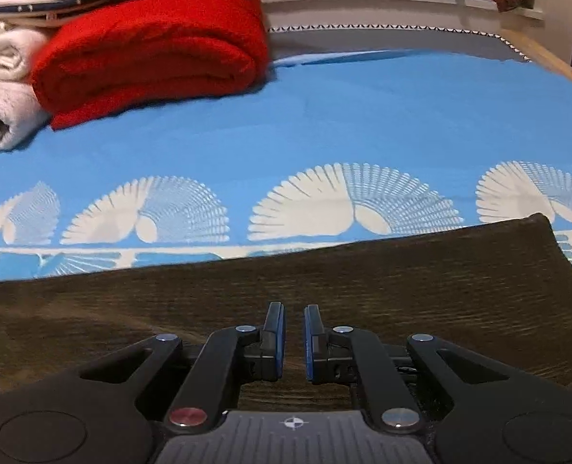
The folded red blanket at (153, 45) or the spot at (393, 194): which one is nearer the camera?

the spot at (393, 194)

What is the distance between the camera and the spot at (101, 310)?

37 cm

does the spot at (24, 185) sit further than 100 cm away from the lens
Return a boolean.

false

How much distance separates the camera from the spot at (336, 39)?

95 cm

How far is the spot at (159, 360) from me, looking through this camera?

8 cm

